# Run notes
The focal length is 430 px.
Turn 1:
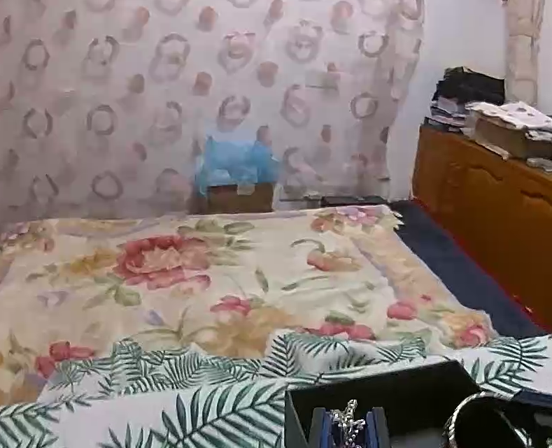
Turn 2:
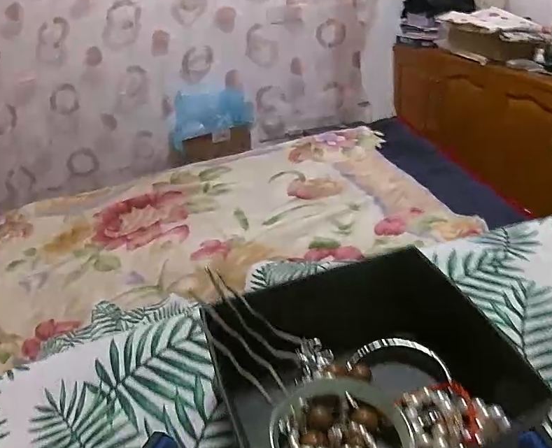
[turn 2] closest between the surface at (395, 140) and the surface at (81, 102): The surface at (395, 140).
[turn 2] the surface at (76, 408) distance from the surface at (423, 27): 2.16 meters.
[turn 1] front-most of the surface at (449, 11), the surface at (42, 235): The surface at (42, 235).
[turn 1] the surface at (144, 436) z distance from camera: 0.27 meters.
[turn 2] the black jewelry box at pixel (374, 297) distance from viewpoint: 0.24 meters.
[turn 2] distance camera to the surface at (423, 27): 1.90 meters.
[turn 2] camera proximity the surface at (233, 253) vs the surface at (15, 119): The surface at (233, 253).
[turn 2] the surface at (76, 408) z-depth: 0.24 meters.
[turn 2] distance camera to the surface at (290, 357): 0.23 meters.
